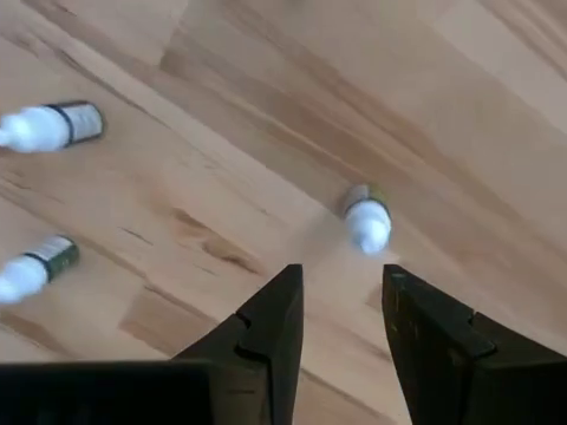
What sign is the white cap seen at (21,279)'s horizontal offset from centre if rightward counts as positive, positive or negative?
Negative
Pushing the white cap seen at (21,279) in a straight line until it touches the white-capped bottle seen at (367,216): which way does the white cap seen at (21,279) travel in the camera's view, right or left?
Right
